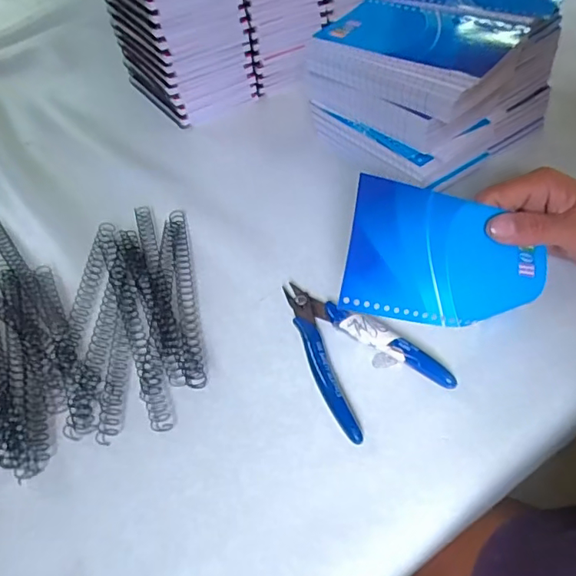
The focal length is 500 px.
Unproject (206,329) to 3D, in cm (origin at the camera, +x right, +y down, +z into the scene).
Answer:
(-5.4, 2.8, 33.8)

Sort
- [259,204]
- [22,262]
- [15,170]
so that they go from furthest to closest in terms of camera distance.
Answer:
[15,170] > [259,204] > [22,262]

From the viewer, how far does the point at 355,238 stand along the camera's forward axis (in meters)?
0.287

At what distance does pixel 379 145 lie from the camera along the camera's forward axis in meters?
0.387

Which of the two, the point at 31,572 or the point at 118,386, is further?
the point at 118,386

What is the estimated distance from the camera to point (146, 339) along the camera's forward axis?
1.086ft

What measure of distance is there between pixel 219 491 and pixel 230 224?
21.3cm

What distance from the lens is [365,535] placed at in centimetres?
24.5

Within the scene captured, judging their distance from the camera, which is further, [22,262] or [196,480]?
[22,262]

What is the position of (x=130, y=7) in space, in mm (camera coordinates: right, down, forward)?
(-134, -240, 431)

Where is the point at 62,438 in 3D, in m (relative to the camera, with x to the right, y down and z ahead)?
(-0.130, 0.087, 0.291)

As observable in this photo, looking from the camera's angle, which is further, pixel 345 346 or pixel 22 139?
pixel 22 139

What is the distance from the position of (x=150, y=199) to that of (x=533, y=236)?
293 millimetres

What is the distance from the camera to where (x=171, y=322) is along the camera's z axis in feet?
1.121

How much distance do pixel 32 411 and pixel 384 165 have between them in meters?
0.303

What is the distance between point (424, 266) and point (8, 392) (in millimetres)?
262

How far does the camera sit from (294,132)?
1.705 feet

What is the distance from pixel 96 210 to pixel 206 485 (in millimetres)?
251

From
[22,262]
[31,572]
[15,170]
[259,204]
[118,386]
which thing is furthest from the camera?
[15,170]

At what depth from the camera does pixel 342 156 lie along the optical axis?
17.71 inches

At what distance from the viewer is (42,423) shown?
296mm

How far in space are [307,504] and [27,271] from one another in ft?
0.876

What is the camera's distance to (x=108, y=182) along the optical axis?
0.453 meters
